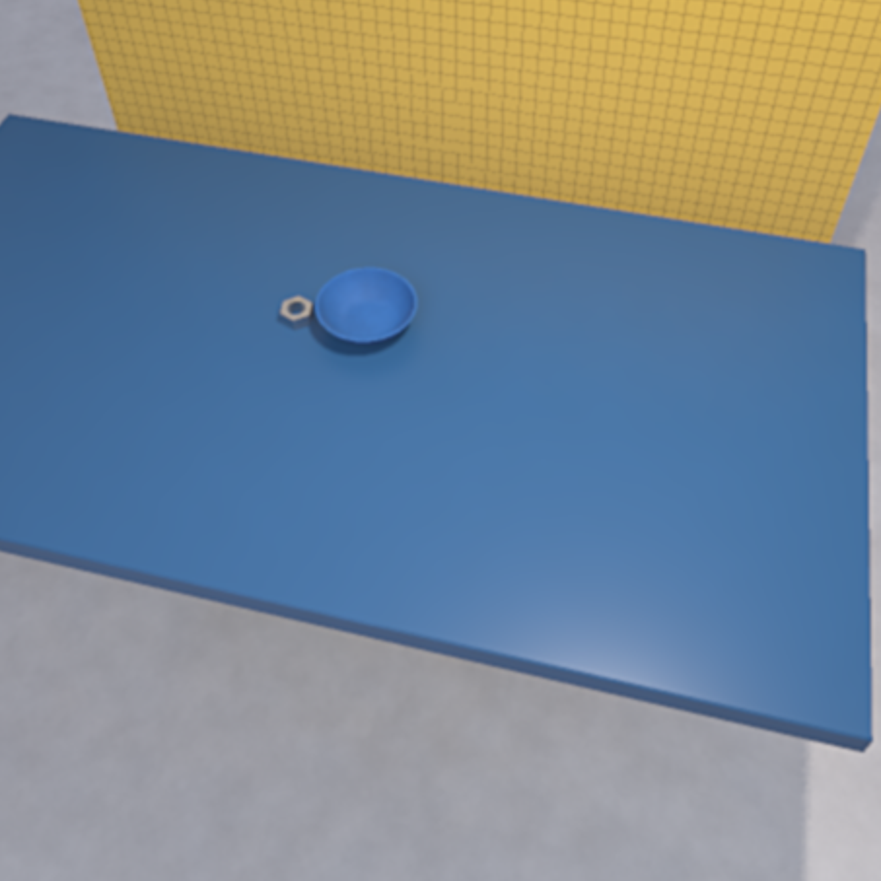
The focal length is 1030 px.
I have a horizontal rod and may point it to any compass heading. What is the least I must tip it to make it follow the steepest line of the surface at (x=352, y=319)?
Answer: 2°
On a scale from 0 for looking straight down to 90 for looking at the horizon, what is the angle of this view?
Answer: 36°
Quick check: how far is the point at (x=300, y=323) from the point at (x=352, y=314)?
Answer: 60 mm
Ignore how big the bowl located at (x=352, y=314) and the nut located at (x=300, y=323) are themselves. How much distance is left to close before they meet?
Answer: 13 mm
